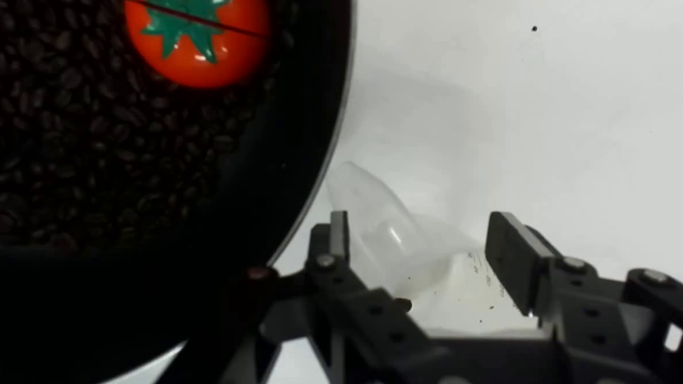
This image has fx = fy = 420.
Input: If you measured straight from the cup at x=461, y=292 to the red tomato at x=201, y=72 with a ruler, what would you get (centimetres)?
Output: 21.0cm
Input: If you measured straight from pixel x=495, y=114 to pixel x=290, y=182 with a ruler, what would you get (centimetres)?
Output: 14.1cm
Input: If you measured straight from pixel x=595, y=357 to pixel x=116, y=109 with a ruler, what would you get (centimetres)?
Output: 21.7cm
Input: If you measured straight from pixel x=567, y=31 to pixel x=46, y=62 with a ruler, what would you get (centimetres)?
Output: 27.5cm
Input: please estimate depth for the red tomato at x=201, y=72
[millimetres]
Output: 177mm
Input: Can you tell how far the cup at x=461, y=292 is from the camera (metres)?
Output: 0.283m
